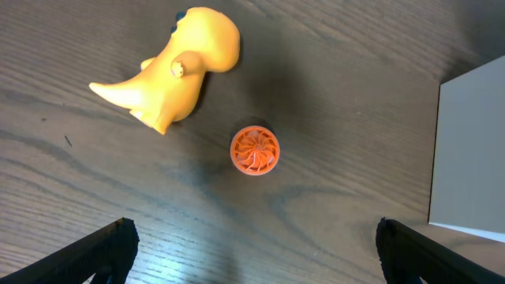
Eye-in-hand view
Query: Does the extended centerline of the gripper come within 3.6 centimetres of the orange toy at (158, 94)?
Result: no
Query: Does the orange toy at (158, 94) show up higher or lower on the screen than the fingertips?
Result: Higher.
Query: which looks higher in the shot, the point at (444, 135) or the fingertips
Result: The point at (444, 135).
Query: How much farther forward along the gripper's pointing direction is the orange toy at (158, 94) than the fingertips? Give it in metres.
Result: About 0.15 metres.
